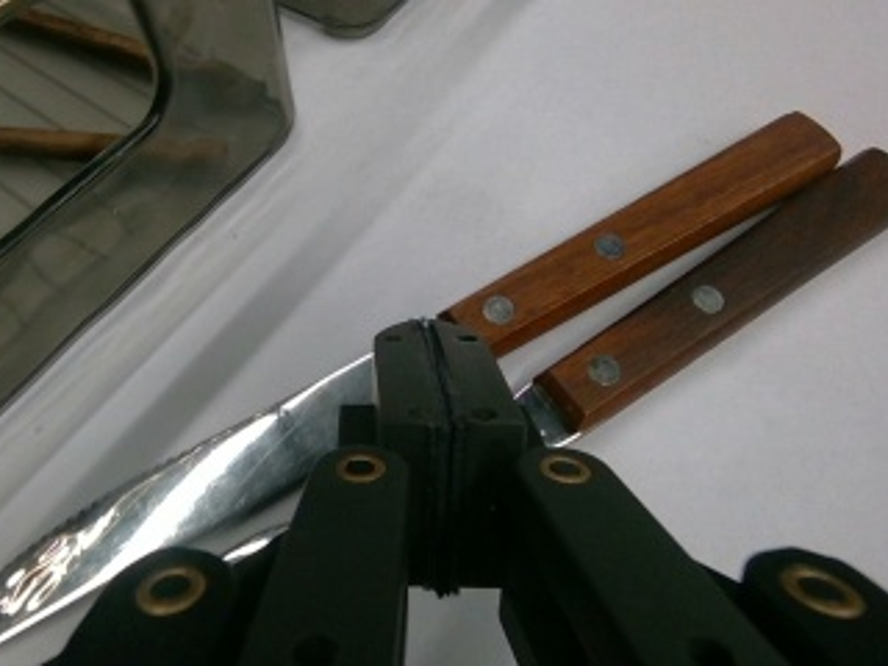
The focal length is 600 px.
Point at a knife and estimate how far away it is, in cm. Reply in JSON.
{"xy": [248, 464], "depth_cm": 9.1}
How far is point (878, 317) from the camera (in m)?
0.123
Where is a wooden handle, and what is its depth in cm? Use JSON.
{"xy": [789, 151], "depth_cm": 13.0}
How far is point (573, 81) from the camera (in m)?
0.155
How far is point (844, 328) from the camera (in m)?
0.122
